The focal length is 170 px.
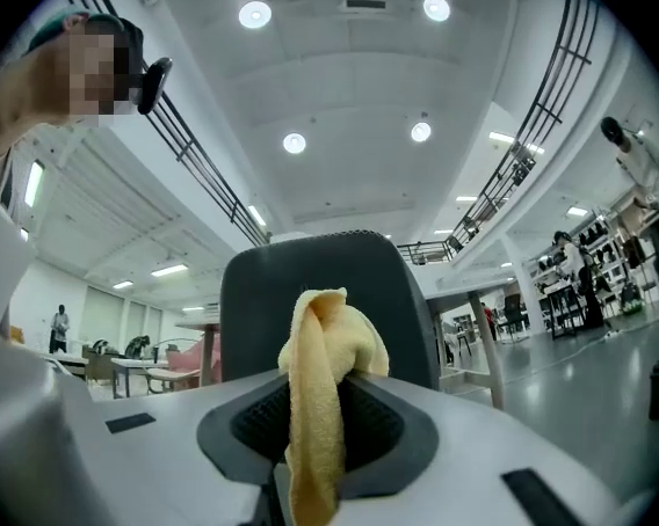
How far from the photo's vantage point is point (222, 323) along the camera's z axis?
0.261 m

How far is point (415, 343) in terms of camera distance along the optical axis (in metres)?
0.228

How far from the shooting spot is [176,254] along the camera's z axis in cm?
309.5

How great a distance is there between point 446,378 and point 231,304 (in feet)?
2.623

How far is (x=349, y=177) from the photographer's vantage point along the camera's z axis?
232.44 inches

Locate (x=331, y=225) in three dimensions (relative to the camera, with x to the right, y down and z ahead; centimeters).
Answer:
(8.4, -174.8, 809.3)

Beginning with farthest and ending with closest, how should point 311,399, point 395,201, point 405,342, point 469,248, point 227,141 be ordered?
1. point 395,201
2. point 469,248
3. point 227,141
4. point 405,342
5. point 311,399

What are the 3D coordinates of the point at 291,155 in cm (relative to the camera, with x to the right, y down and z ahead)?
(-107.6, -317.4, 474.7)

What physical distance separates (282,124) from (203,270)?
4.231 m

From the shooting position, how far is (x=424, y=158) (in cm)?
508.5

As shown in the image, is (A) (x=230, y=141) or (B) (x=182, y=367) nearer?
(B) (x=182, y=367)

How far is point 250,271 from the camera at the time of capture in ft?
0.904

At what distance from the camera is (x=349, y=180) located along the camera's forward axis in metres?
5.995

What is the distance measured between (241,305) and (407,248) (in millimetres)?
6893

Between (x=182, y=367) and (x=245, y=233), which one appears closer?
(x=182, y=367)

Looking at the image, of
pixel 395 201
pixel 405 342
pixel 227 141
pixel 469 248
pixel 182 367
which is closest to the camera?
pixel 405 342

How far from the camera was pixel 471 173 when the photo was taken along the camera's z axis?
5.192m

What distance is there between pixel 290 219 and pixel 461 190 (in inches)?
281.72

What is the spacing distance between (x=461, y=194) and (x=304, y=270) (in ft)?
28.213

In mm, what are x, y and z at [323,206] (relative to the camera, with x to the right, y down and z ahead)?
(-251, -2293, 7037)

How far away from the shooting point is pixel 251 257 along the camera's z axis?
282 millimetres

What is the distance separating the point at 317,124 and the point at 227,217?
3.324 meters

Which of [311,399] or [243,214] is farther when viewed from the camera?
[243,214]
